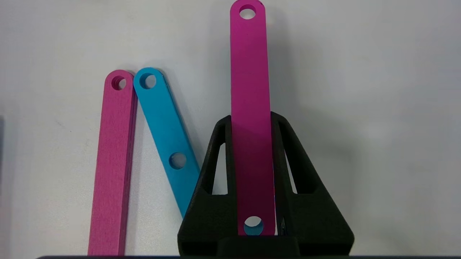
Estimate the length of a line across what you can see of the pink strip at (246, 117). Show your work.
Actual size ≈ 2.0 cm
Opposite edges: (231, 119), (270, 116)
Apparent size = √((270 - 231)² + (119 - 116)²) = 39 px
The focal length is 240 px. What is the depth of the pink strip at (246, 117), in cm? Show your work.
Depth = focal length · actual size / apparent size = 240 · 2.0 / 39 = 12.3 cm
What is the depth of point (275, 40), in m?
0.146
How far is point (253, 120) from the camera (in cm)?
12.0
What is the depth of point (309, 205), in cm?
8.1
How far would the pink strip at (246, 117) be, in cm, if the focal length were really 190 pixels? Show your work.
Depth = focal length · actual size / apparent size = 190 · 2.0 / 39 = 9.7 cm
